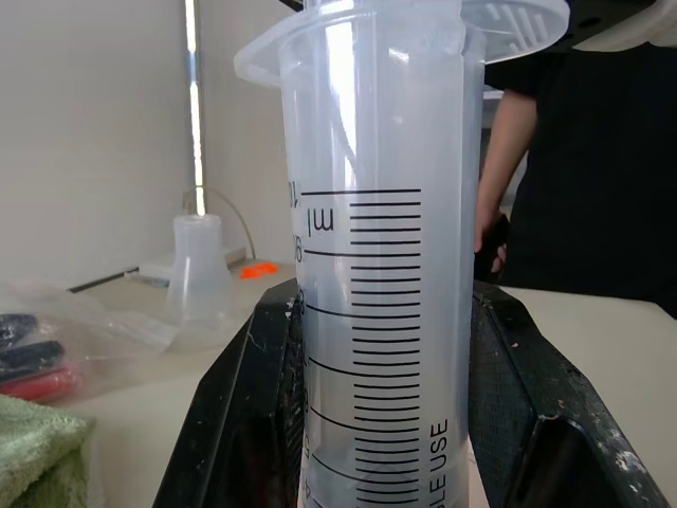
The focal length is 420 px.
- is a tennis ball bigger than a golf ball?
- yes, a tennis ball is bigger than a golf ball.
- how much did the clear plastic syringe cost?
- i can't tell the price of the syringe from the photo.
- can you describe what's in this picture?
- a clear plastic syringe is held upside down between black gripper fingers over a pale table, with a green cloth, a plastic bag of items and a person in black around it.
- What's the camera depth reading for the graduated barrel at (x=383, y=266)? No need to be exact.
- 7 centimetres
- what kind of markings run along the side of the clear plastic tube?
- it has black measuring lines with numbers and some lettering printed on it.
